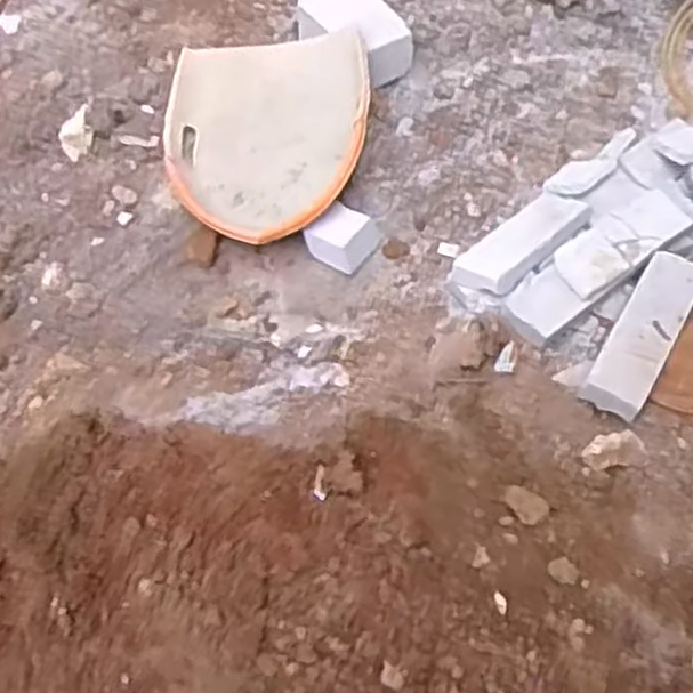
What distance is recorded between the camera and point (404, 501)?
1515 mm

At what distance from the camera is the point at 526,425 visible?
1.51m

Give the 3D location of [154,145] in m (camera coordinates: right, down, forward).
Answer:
(-0.378, -0.397, 1.797)

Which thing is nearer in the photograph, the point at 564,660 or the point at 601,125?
the point at 564,660

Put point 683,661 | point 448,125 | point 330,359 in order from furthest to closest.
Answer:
1. point 448,125
2. point 330,359
3. point 683,661

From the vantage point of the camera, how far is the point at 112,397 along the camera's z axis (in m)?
1.55

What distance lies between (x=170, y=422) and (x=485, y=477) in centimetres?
55.2

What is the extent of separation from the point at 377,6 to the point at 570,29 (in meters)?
0.41

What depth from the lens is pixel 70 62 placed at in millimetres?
1910

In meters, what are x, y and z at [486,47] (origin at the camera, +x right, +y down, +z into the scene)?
(0.301, -0.629, 1.867)

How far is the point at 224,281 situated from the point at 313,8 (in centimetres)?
63.6

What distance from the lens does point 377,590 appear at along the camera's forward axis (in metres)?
1.41

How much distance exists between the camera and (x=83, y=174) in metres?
1.83

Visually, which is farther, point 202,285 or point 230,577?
point 202,285

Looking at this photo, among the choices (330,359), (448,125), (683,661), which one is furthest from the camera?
(448,125)

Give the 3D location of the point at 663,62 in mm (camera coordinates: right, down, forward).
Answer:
(672, -596, 1832)

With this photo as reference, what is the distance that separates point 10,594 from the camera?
1.44 metres

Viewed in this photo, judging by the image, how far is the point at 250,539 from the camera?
1.44m

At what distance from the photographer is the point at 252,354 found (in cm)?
166.3

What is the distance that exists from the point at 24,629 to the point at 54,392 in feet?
1.35

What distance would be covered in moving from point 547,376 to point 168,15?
1.15 m

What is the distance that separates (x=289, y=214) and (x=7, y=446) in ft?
2.24

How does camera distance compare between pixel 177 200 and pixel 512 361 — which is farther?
pixel 177 200
